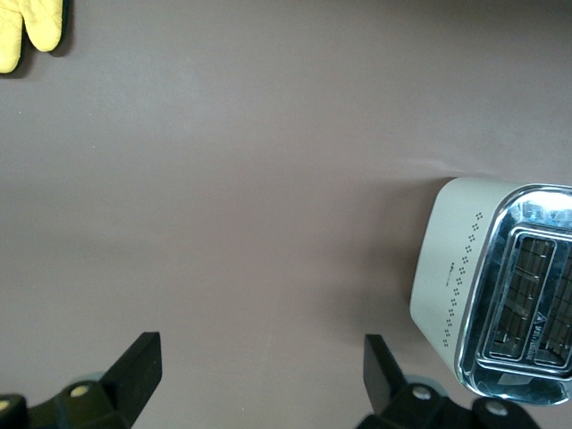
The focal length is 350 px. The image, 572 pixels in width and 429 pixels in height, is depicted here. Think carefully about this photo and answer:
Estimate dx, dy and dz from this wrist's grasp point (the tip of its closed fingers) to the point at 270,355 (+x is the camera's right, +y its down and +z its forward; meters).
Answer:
(-0.019, 0.170, 0.406)

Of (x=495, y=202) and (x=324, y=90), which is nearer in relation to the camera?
(x=495, y=202)

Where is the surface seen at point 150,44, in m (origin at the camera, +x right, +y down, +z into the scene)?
(-0.199, -0.248, 0.496)

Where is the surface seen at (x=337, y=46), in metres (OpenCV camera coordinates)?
(0.071, -0.245, 0.496)

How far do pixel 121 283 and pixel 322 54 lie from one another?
468mm

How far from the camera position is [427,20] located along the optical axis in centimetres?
49.0

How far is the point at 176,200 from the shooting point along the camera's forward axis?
1.740 ft

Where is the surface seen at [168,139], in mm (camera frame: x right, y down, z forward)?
(-179, -114, 516)

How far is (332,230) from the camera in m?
0.54

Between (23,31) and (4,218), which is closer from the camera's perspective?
(23,31)

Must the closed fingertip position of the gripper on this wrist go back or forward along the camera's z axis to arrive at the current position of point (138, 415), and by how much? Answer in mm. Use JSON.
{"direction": "back", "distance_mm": 37}

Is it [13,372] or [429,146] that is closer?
[429,146]

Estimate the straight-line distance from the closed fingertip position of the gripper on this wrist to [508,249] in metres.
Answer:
0.31

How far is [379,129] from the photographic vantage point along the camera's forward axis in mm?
513

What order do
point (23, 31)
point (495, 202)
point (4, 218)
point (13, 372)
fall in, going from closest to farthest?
point (495, 202)
point (23, 31)
point (4, 218)
point (13, 372)

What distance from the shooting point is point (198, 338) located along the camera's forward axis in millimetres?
565

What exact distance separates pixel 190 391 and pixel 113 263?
25.1 cm

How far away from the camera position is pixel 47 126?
0.51 meters

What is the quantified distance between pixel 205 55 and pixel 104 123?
0.596 ft

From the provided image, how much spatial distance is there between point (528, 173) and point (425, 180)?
15.8 cm

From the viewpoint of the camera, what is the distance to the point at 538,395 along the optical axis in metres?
0.39

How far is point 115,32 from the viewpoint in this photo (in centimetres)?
49.3

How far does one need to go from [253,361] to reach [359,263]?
240 mm

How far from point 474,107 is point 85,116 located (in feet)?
1.90

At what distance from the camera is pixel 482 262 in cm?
36.6

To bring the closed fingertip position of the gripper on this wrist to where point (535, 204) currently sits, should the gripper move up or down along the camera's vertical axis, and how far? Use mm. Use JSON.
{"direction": "up", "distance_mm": 72}

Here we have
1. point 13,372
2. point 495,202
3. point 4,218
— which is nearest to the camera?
point 495,202
